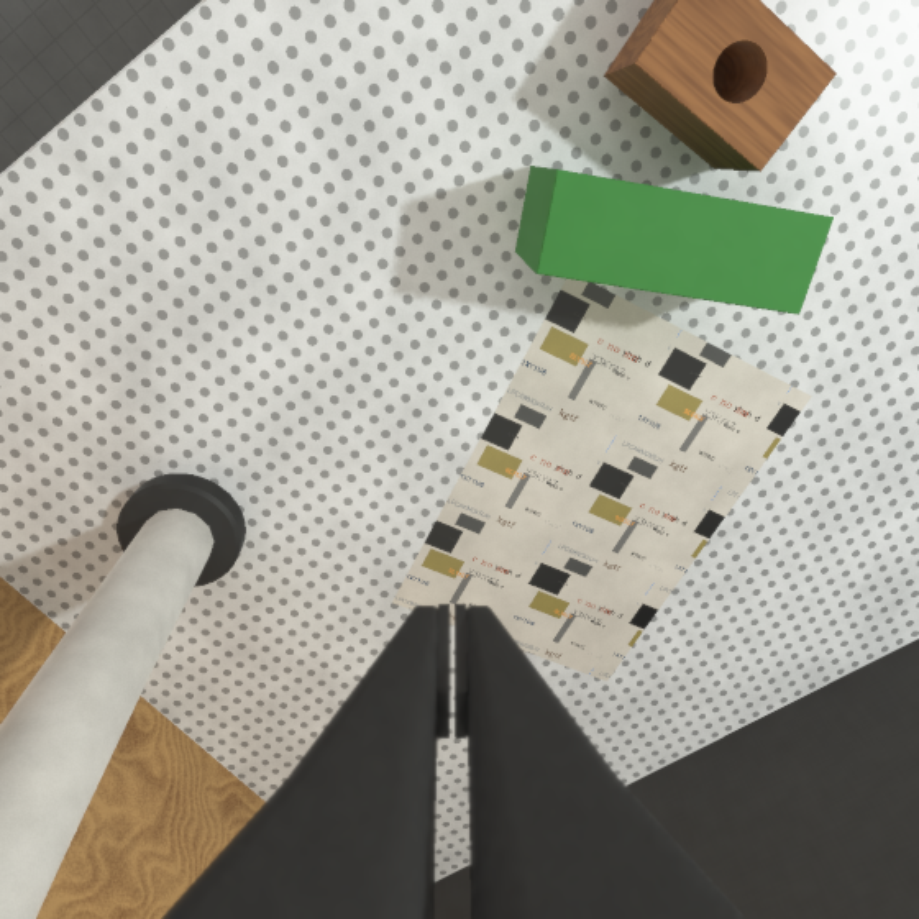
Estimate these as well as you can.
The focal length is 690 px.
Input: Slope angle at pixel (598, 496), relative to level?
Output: About 0°.
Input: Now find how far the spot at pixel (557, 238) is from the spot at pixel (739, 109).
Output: About 12 cm.
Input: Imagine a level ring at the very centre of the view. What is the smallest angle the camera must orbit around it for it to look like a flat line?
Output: About 66°.
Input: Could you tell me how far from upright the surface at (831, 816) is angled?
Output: About 0°.
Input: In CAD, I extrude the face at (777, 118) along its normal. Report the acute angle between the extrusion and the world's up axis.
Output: About 0°.
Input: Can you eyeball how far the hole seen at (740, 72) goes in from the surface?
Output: About 6 cm.
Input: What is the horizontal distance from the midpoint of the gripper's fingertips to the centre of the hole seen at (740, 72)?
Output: About 20 cm.
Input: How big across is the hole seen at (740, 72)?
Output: About 3 cm.
